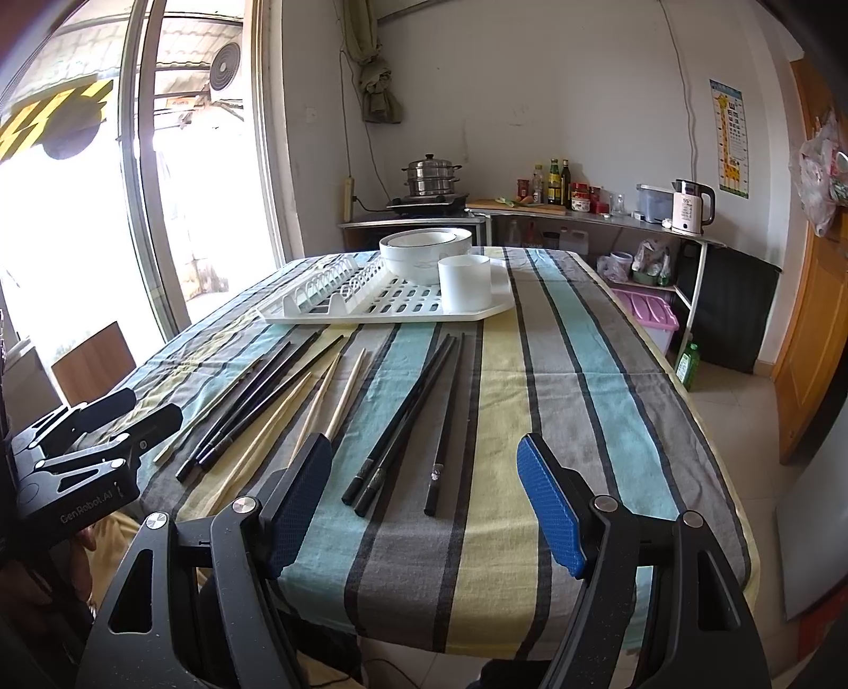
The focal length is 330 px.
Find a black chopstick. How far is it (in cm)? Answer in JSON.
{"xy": [354, 486], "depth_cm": 20.4}
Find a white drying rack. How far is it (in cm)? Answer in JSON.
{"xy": [372, 285], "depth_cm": 53.5}
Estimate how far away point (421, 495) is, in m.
0.200
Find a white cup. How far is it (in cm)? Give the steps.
Pixel: (464, 276)
Edge pixels: (440, 286), (491, 281)
Size in the image = √((491 - 440)² + (286 - 281)²) = 51 px
Real size ≈ 6.4 cm
Depth = focal length × real size / size in the image = 330 × 6.4 / 51 = 41.4 cm
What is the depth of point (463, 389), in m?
0.295
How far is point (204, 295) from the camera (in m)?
3.144
